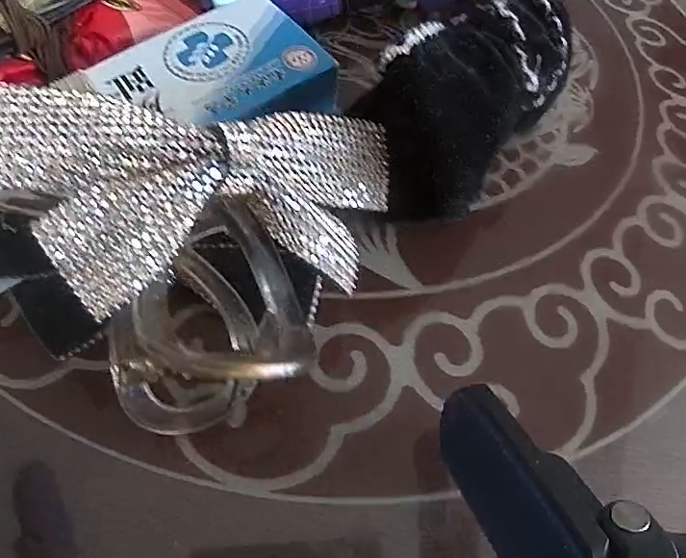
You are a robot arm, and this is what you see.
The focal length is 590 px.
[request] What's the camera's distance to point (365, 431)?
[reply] 13.1 cm
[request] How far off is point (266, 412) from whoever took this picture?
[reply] 13.1 cm
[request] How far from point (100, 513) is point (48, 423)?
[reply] 2.6 cm
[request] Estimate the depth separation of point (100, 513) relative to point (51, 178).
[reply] 2.4 cm
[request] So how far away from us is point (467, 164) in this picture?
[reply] 13.5 cm
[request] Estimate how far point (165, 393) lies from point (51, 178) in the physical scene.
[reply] 6.0 cm
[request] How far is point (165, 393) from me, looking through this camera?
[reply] 13.1 cm
